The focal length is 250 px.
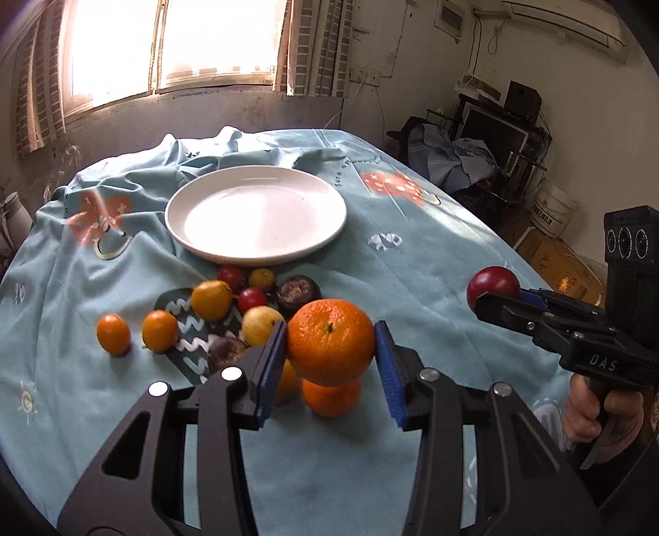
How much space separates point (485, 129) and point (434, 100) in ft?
1.228

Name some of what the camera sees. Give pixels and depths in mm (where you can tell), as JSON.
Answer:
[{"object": "white plate", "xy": [255, 252]}, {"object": "worktop", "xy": [433, 256], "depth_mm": 335}, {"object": "orange", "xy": [330, 341], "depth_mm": 106}]

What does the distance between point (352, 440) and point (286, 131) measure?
0.747 m

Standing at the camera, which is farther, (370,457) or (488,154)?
(488,154)

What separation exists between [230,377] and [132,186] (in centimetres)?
42.8

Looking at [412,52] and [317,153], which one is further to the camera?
[412,52]

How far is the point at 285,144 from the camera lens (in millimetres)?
601

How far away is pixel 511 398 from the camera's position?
0.187 feet

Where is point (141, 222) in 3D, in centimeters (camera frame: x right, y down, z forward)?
(-27.0, -5.6, 28.8)

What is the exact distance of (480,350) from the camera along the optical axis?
0.216m

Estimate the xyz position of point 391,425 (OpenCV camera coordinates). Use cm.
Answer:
(5.1, 13.6, 17.3)

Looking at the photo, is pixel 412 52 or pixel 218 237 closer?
pixel 218 237

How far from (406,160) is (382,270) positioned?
107.9 centimetres

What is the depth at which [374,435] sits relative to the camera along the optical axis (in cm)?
16.7

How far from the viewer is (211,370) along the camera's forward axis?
6.92 inches

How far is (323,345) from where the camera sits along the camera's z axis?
10.6cm

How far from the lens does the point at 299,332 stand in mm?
112

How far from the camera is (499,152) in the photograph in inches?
42.83
